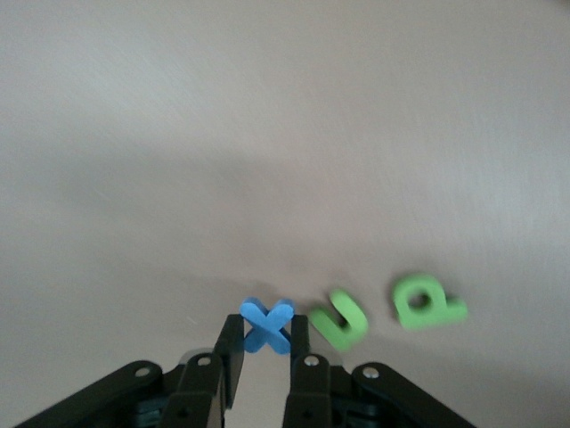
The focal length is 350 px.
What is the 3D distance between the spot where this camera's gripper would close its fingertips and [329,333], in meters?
0.033

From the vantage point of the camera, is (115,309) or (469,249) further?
(115,309)

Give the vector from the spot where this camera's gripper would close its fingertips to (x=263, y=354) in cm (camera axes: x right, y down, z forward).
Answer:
(-0.3, 1.1, 2.1)

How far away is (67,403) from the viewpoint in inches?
3.75

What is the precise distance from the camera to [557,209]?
16.2 centimetres

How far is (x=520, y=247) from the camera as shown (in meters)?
0.166

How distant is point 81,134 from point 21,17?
67 millimetres

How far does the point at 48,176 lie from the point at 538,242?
0.257 metres

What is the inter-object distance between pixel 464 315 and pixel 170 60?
0.634ft

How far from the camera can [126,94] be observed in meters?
0.180

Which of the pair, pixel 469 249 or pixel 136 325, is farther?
pixel 136 325

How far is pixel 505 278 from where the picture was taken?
0.168 meters

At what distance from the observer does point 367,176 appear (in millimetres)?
171

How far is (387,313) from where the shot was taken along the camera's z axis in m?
0.176

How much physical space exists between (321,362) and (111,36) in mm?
187

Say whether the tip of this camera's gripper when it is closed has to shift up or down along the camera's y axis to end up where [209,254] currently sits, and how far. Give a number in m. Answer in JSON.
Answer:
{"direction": "up", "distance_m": 0.043}

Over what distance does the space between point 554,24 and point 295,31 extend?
0.117m

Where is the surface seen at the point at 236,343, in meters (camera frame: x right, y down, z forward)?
(-0.021, 0.052, 0.141)

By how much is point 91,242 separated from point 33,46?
0.355 ft

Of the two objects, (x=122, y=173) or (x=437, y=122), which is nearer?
(x=437, y=122)

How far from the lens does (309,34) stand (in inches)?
6.58

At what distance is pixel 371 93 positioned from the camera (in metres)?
0.167

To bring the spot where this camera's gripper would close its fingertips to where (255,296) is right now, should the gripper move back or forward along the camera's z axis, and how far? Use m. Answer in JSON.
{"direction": "forward", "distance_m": 0.019}

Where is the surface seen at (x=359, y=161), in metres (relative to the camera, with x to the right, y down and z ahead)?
(0.035, -0.028, 0.170)

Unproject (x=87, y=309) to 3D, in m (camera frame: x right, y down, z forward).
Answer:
(-0.114, 0.052, 0.195)
